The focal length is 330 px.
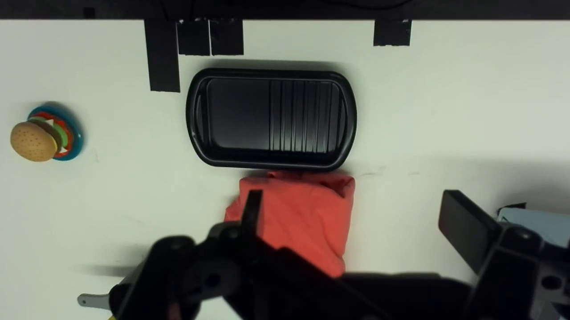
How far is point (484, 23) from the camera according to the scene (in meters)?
0.438

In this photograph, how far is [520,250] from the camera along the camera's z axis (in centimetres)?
10.3

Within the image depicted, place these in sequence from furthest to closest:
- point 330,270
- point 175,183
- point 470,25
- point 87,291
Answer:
point 87,291
point 175,183
point 330,270
point 470,25

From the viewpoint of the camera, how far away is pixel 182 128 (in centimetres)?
54.0

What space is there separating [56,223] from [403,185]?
65.0 centimetres

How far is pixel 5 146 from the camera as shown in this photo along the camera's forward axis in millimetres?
588

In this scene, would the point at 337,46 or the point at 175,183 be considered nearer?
the point at 337,46

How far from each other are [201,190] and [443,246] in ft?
1.410

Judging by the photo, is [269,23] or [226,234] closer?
[226,234]

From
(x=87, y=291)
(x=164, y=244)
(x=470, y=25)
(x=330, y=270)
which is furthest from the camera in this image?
(x=87, y=291)

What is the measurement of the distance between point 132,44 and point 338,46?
313mm

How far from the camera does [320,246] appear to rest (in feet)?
1.659

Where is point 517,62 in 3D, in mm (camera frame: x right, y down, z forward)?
(317, -136, 449)

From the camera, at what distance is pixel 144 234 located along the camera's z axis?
620mm

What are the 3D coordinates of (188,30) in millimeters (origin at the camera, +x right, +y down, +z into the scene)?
(-146, -195, 486)

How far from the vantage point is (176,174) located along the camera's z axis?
570mm

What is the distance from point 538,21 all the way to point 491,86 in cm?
9.3

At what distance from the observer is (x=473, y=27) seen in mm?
441

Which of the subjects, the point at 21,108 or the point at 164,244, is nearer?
the point at 164,244

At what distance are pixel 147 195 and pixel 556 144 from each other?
0.664m

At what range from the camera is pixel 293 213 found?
0.501 metres

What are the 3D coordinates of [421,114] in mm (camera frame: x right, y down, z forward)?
(201, -71, 488)

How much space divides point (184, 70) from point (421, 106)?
0.364 metres
